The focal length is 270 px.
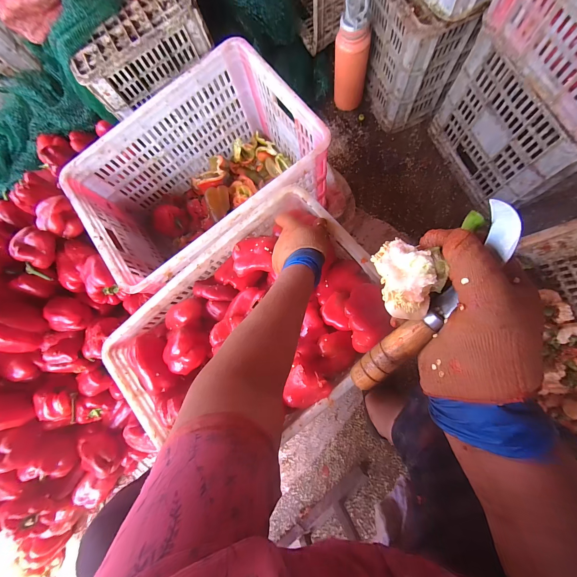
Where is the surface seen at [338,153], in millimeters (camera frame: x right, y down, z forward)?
(154, -413, 815)

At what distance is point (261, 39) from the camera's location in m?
0.795

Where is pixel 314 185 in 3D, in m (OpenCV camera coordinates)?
(0.059, -0.237, 0.610)

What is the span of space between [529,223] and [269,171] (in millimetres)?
740

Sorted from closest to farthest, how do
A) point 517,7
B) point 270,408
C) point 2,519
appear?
point 270,408 < point 517,7 < point 2,519

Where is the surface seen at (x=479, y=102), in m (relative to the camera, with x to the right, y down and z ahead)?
(0.430, -0.418, 0.596)

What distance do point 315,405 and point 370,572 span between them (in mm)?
243

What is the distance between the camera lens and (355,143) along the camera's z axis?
0.813 meters

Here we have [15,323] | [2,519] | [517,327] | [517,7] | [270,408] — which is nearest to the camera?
[517,327]

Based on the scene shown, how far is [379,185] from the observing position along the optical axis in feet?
2.553

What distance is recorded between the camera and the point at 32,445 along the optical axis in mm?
617

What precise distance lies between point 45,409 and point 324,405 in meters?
0.630

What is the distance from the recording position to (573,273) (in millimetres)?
561

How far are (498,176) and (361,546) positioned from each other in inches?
30.40

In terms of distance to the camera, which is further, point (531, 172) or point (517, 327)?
point (531, 172)

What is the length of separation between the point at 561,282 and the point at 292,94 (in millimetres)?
714

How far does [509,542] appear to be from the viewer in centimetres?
20.0

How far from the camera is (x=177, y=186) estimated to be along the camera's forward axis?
809mm

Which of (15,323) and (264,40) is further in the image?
(264,40)

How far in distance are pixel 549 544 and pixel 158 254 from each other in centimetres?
84.8

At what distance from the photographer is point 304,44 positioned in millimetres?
859

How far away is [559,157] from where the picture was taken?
0.499m

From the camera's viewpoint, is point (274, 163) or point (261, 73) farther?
point (274, 163)
